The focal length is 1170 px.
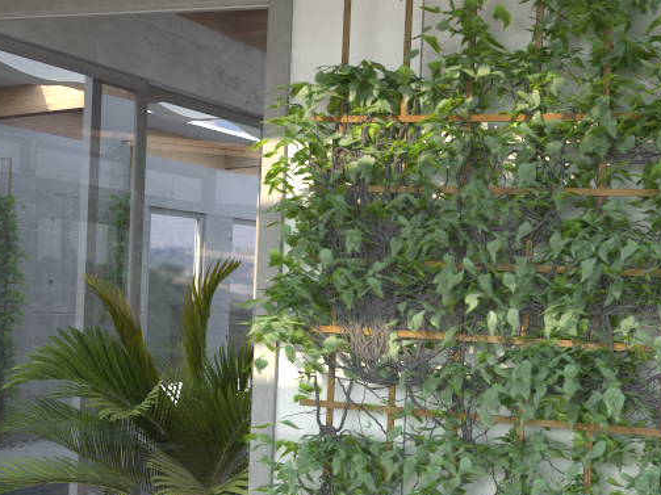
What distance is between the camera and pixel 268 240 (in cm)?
375

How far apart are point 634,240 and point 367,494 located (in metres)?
1.08

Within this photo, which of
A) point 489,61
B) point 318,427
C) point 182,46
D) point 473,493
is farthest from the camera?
point 182,46

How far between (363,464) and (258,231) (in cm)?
88

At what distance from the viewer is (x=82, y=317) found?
13.5 feet

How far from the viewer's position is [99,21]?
4.12m

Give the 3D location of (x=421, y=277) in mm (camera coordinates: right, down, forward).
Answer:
(265, 88, 3395)

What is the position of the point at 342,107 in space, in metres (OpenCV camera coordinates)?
(0.04, -0.42, 3.53)

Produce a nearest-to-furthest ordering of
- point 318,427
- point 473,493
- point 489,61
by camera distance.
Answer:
point 489,61, point 473,493, point 318,427

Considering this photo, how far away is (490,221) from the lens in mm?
3263

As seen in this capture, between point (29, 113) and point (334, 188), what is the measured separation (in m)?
1.32

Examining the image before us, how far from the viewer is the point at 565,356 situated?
10.2ft

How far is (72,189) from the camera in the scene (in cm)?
414

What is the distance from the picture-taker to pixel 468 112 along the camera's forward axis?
10.9 feet

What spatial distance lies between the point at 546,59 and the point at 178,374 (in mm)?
1622

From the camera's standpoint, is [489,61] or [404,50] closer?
[489,61]

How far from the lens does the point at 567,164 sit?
3.35 metres

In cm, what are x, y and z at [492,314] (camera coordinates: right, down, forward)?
(44, 18, 318)

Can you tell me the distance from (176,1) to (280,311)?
1.14m

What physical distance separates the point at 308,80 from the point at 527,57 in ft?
2.66

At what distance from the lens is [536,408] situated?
3.24m

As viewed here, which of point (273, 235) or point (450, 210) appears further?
point (273, 235)
